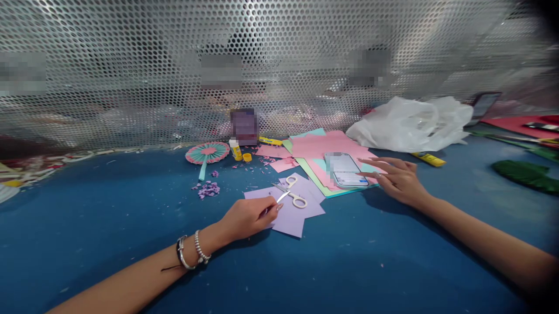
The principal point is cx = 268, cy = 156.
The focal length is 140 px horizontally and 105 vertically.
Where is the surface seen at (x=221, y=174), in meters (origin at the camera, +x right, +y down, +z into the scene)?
(-0.132, 0.066, 0.387)

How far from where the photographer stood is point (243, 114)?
0.442m

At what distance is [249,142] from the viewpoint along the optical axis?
1.541 feet

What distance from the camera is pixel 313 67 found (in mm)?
1105

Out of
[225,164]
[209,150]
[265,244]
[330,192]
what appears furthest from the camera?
[209,150]

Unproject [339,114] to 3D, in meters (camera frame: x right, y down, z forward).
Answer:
(0.349, -0.275, 0.670)

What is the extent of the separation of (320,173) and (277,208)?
0.189 meters

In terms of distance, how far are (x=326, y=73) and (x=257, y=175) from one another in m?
1.338

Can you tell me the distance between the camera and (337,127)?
57.3cm

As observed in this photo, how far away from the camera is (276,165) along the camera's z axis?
0.409 metres

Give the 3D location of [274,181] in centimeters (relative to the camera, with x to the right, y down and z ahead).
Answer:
(1.7, 8.6, 35.4)

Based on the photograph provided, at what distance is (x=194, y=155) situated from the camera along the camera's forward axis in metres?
0.443

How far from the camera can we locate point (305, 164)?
1.310 feet

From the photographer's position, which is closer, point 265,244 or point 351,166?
point 265,244

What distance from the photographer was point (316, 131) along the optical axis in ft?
1.777

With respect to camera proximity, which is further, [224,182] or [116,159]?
[116,159]

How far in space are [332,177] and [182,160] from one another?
0.458m

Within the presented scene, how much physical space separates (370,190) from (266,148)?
1.084 ft

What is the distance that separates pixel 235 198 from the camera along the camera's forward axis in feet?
1.042

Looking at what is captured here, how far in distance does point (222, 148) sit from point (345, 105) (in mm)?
758

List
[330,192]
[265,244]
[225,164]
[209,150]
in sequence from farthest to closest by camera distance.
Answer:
[209,150]
[225,164]
[330,192]
[265,244]

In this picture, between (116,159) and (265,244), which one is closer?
(265,244)

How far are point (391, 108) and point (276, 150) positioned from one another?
0.375 m
